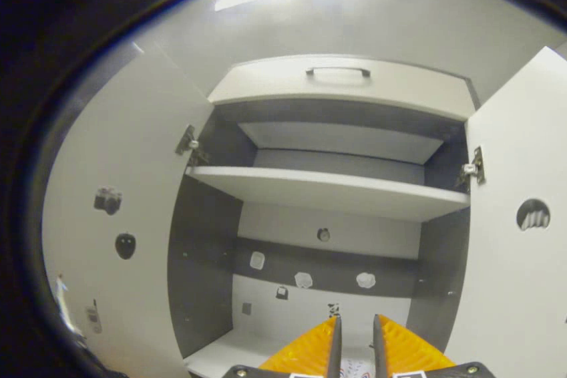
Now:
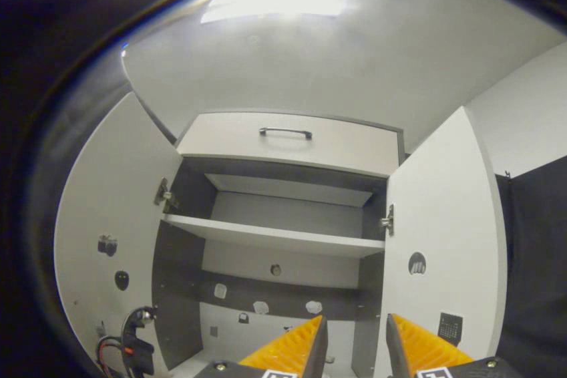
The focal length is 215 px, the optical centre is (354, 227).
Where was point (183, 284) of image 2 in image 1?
[213, 253]
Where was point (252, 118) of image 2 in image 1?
[297, 63]
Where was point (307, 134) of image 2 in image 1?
[364, 72]
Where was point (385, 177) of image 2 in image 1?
[461, 120]
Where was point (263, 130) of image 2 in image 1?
[310, 70]
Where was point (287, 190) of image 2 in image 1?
[339, 142]
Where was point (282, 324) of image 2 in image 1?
[326, 300]
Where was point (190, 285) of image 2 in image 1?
[222, 254]
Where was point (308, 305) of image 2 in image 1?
[360, 278]
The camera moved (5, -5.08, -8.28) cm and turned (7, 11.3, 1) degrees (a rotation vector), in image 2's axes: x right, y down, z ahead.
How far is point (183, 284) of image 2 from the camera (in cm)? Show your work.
Same point in image 1: (213, 253)
Lens distortion: too large to triangulate
Depth ≈ 41.8 cm
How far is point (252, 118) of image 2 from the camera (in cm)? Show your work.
Same point in image 1: (297, 63)
Lens distortion: too large to triangulate
Depth ≈ 39.0 cm
